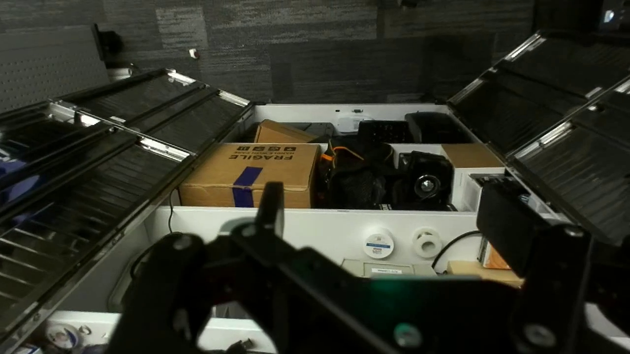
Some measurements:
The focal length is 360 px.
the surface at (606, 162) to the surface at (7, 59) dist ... 167.6 cm
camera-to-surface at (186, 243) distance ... 10.8 cm
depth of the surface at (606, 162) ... 70.8 cm
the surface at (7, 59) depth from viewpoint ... 117.4 cm
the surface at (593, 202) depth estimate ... 66.5 cm
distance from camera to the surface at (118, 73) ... 177.0 cm
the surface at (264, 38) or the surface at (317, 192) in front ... The surface at (317, 192)
